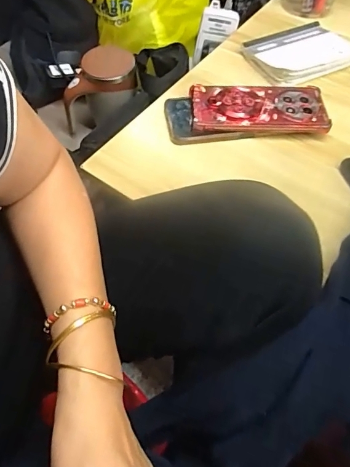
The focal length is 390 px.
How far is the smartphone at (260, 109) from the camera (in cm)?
49.0
